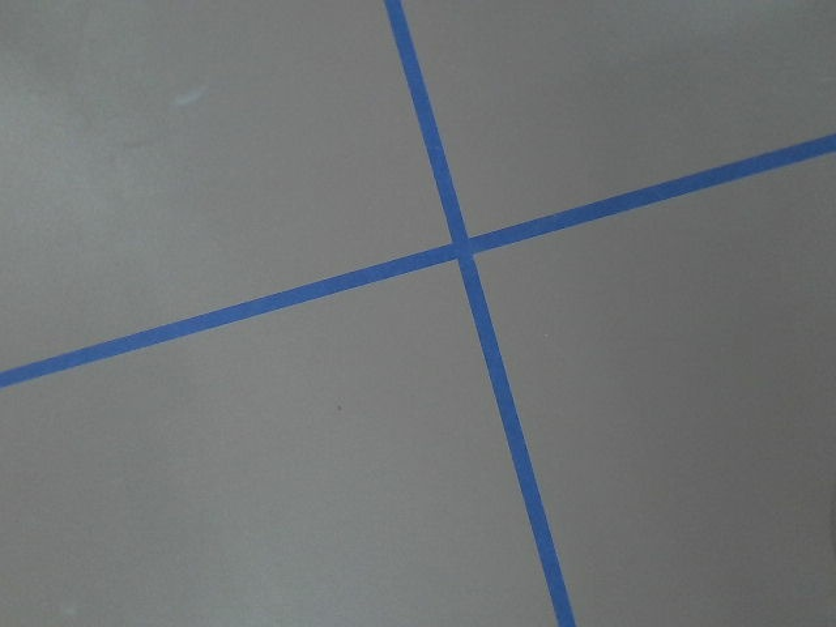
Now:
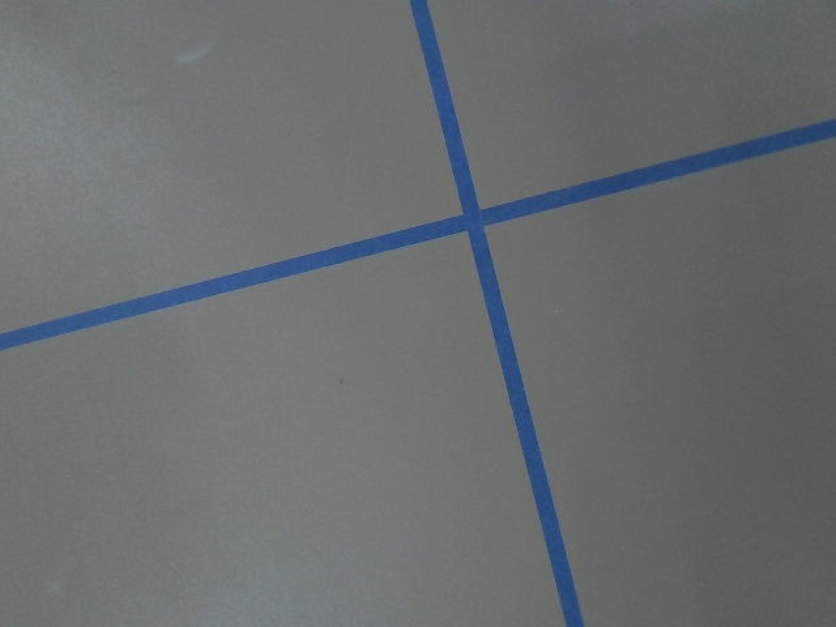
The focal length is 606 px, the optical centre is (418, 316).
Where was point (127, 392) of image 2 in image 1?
[134, 422]
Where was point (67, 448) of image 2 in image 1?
[78, 477]
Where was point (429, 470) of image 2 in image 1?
[425, 492]
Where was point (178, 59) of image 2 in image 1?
[176, 101]
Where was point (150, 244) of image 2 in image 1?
[153, 280]
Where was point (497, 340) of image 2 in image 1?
[488, 364]
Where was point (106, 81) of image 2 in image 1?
[108, 125]
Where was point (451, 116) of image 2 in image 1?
[438, 149]
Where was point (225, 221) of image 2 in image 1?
[224, 255]
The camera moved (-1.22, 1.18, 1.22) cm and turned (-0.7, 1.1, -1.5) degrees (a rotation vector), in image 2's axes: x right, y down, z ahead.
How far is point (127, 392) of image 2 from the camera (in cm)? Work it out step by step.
In image 1: (134, 422)
Lens distortion: small
Corrected for the turn = (134, 422) rotated by (0.7, -1.1, 1.5) degrees = (118, 408)
Disparity in y = 408 - 392 = 16 px
Pixels from centre = 408 - 316 = 92 px
Depth = (focal length * move down - pixels from centre * move ahead) / disparity = (606 * 1.18 - 92 * 1.22) / 16 = (715.08 - 112.24) / 16 = 602.84 / 16 = 37.7 cm
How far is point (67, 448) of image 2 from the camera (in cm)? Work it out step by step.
In image 1: (78, 477)
Lens distortion: small
Corrected for the turn = (78, 477) rotated by (0.7, -1.1, 1.5) degrees = (60, 462)
Disparity in y = 462 - 448 = 14 px
Pixels from centre = 462 - 316 = 146 px
Depth = (focal length * move down - pixels from centre * move ahead) / disparity = (606 * 1.18 - 146 * 1.22) / 14 = (715.08 - 178.12) / 14 = 536.96 / 14 = 38.4 cm
